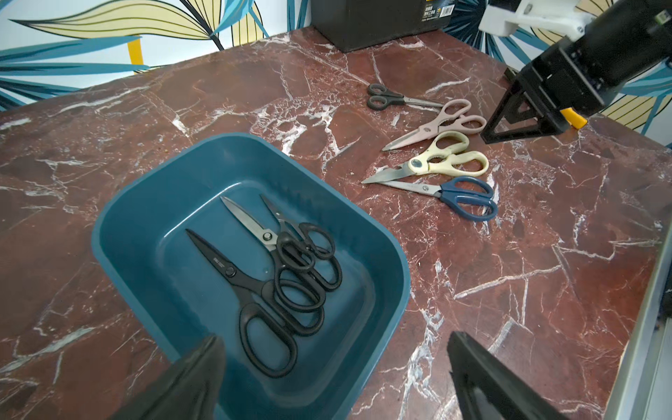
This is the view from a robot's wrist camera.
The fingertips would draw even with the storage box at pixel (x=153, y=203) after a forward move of 14.5cm.
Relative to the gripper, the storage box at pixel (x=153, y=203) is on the left.
